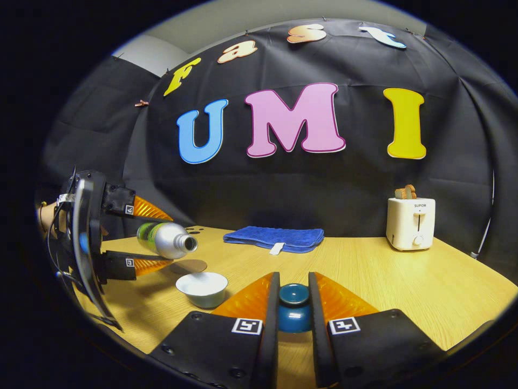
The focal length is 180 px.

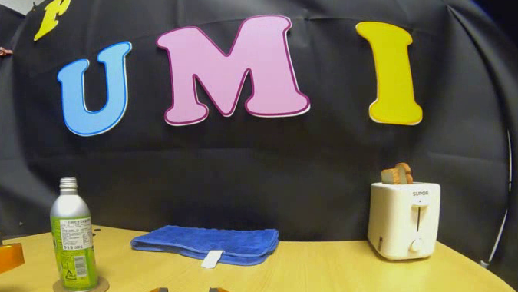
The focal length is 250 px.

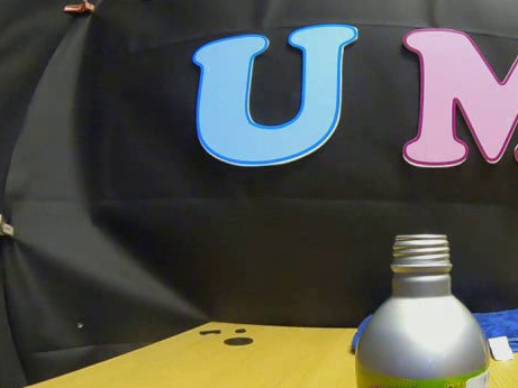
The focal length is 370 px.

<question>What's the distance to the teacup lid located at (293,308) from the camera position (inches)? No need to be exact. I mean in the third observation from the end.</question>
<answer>3</answer>
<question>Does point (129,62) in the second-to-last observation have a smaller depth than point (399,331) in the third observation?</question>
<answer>Nope</answer>
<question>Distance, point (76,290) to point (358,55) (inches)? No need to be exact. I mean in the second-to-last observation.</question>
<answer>31</answer>
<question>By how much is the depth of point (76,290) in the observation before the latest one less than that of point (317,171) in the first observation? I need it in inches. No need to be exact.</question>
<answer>14</answer>
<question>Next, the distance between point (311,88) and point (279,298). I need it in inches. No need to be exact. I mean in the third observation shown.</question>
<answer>17</answer>
